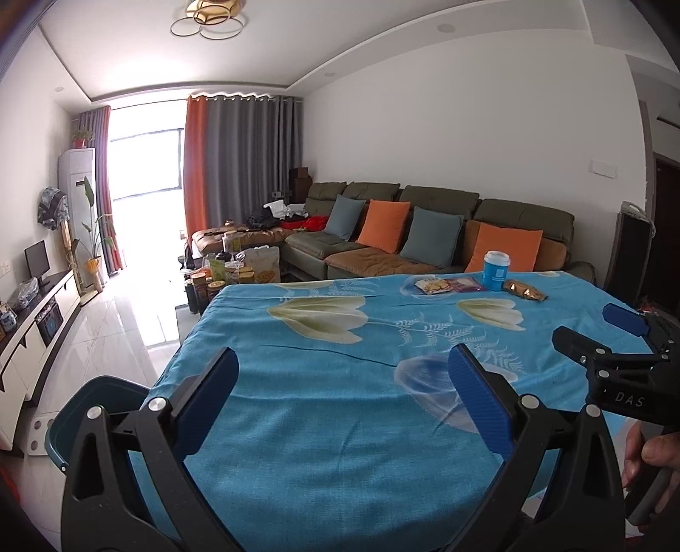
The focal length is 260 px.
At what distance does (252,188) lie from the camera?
136.80 inches

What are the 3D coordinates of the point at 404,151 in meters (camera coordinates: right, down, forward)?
(0.590, -1.168, 2.234)

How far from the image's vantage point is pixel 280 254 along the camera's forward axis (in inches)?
98.63

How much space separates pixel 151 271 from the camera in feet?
8.748

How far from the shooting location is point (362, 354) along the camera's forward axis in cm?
30.2

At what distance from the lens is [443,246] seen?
160.6 cm

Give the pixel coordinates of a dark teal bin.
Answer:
(106, 391)

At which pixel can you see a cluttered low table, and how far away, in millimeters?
(238, 272), 1091 millimeters

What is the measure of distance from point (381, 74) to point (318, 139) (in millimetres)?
1387

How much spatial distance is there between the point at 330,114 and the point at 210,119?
166.1 cm

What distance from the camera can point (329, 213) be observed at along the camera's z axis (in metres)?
2.726

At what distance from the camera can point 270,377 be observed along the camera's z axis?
0.844 ft

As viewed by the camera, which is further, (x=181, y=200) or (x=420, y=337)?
(x=181, y=200)

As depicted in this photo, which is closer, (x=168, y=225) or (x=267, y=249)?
(x=267, y=249)

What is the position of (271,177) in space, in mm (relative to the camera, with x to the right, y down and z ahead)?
(-1040, -1434, 3582)

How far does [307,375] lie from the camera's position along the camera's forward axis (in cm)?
26.5

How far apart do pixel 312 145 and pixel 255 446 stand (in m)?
3.859

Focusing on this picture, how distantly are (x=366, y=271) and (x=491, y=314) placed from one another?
1.187 m
